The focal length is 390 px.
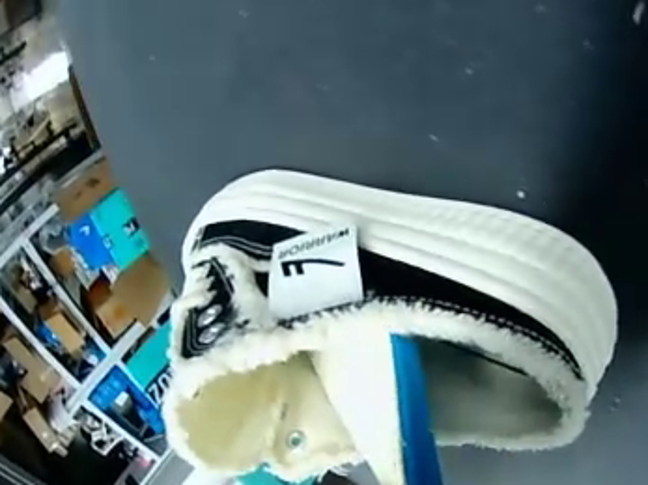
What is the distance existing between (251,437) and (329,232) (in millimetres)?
99

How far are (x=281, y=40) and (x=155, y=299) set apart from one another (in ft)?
5.398

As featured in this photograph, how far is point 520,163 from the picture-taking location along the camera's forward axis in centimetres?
11.2

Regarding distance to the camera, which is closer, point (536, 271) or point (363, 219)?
point (536, 271)

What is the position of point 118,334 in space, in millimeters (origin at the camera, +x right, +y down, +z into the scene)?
(-1732, 623, 2878)

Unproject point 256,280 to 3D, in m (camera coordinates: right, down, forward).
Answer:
(-0.027, 0.014, 0.156)

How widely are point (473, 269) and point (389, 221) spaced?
0.129 feet

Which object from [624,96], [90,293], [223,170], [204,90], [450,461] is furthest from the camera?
[90,293]

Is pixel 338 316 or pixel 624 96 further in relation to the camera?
pixel 338 316

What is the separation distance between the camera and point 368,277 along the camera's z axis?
0.126m

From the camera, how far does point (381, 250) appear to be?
130 millimetres

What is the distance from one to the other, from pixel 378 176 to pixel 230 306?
0.257 feet

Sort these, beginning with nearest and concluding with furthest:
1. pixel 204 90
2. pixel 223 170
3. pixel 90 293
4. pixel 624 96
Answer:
pixel 624 96, pixel 204 90, pixel 223 170, pixel 90 293

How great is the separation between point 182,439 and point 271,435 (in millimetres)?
47

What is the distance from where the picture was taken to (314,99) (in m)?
0.162

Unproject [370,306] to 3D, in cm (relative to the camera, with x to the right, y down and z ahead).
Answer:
(1.4, 1.9, 11.3)

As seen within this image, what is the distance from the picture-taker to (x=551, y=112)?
0.312 feet

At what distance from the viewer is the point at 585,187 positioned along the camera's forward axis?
0.099m

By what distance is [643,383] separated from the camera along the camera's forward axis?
0.364ft

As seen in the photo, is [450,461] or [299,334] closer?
[299,334]

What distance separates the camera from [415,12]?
0.353 ft

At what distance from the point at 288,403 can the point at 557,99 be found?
164mm

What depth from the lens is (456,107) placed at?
4.64 inches
